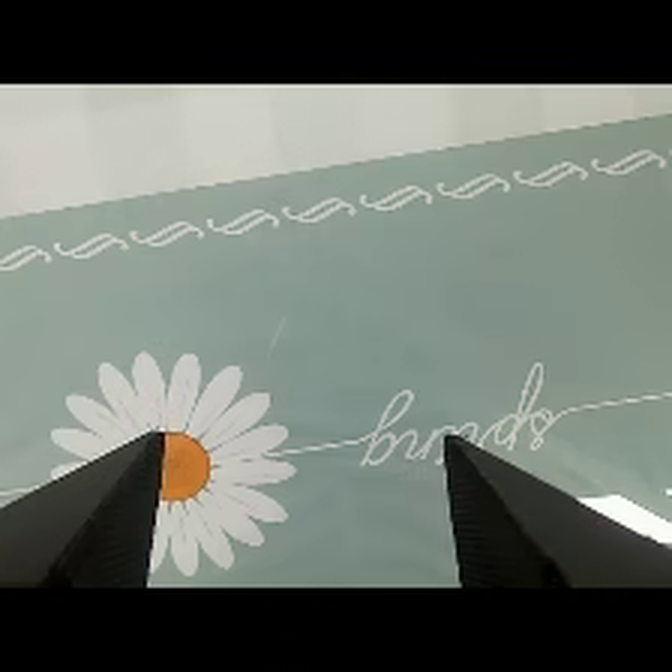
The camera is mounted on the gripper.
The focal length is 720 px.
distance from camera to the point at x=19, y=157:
31.1 cm.
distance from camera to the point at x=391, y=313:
33.7 cm.
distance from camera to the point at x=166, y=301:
33.2 cm.
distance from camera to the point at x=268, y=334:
33.8 cm.
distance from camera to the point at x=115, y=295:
33.0 cm.
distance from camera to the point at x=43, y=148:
31.1 cm.
